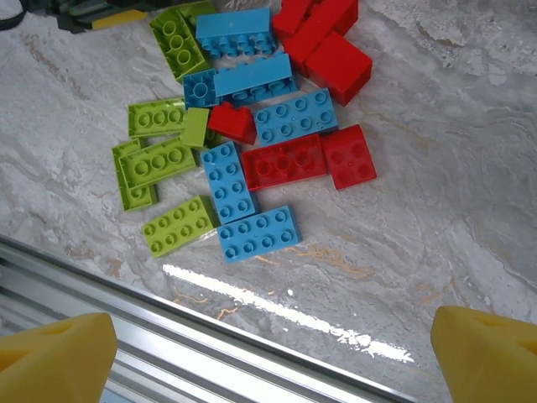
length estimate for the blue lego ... 6.5 centimetres.
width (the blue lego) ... 3.1 centimetres.
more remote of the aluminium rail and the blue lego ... The aluminium rail.
